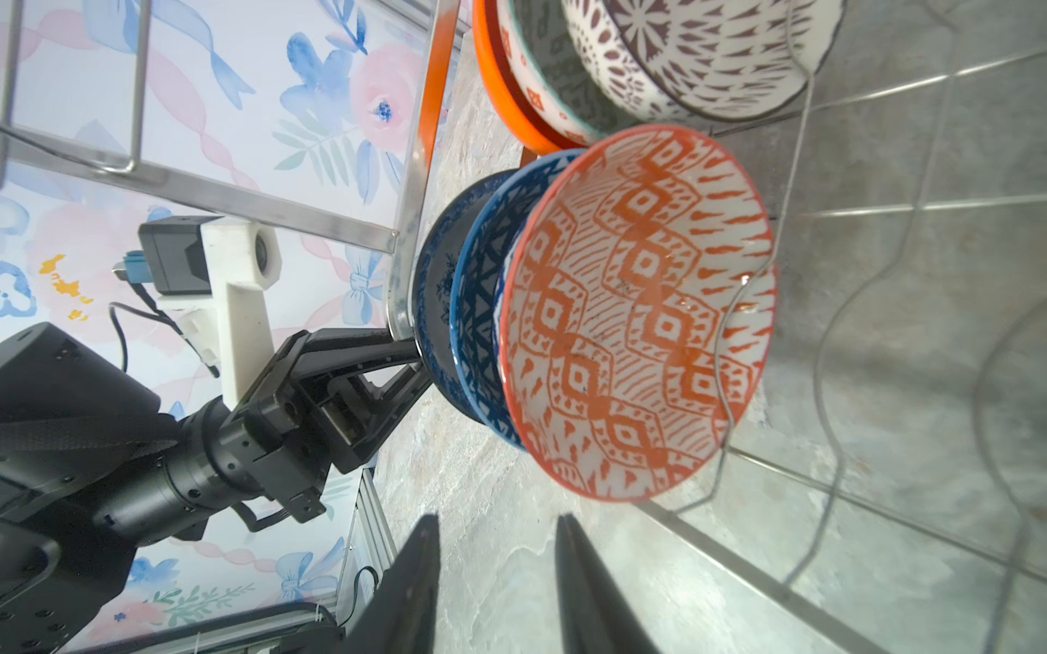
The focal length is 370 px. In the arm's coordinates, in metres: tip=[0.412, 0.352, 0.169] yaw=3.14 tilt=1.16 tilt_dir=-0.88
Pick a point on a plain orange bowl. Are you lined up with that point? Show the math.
Plain orange bowl: at (521, 119)
Going straight down, the gripper lands at: (751, 497)
Error right in the picture ≈ -0.007 m
Error up in the picture ≈ 0.149 m
Picture right, in the arm's axes = (cos(yaw), sin(yaw)) = (cos(3.14), sin(3.14)) = (-1.000, 0.002)
Picture up, in the arm's axes = (-sin(yaw), cos(yaw)) = (-0.002, -1.000)
Move = error right × picture right + error up × picture up = -0.007 × (-1.000, 0.002) + 0.149 × (-0.002, -1.000) = (0.007, -0.149) m
Target = tip + move = (0.412, 0.352) + (0.007, -0.149) = (0.419, 0.203) m
Length of the move = √(0.007² + (-0.149)²) = 0.149 m
Lined up (within 0.02 m)? 0.149 ≥ 0.02, so no
